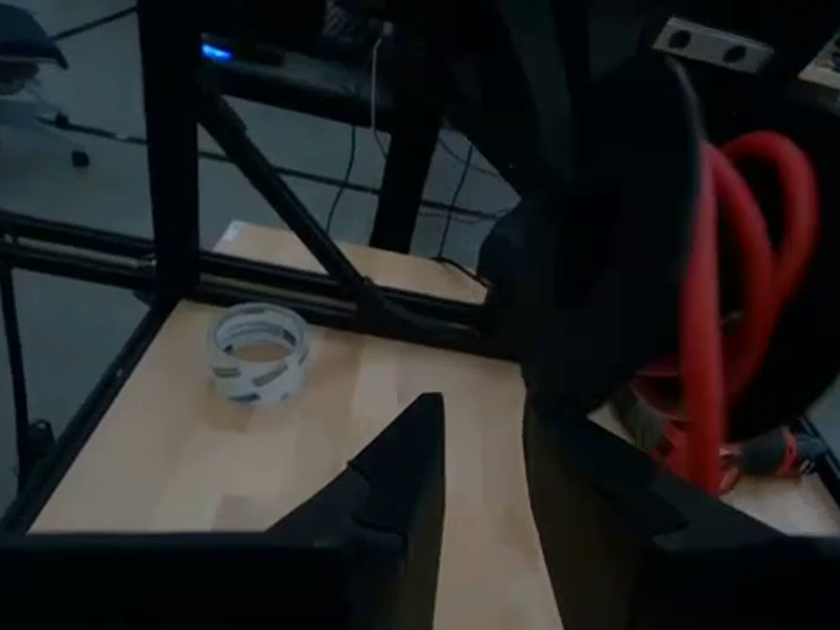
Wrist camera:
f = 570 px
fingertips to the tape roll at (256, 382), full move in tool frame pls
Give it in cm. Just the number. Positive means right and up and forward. (-16.7, -17.7, 36.0)
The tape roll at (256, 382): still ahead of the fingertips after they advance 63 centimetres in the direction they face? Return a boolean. False
